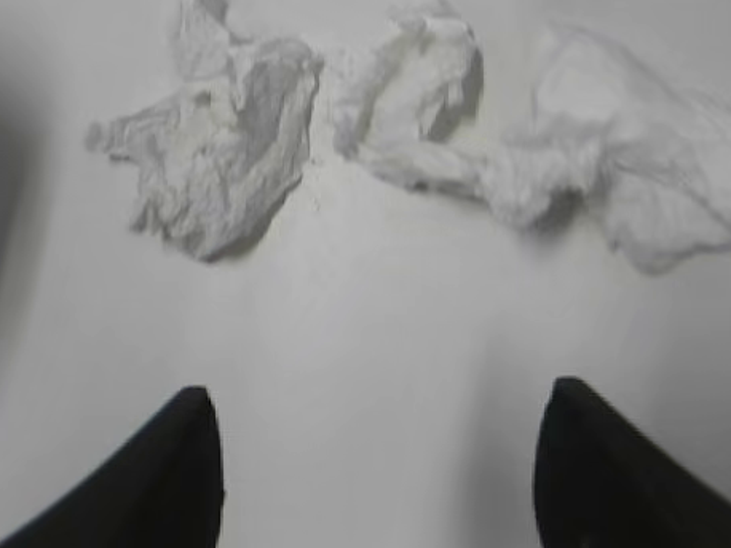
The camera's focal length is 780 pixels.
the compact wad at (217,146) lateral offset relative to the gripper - Left by 5.1 cm.
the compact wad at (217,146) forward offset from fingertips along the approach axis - 15.9 cm.
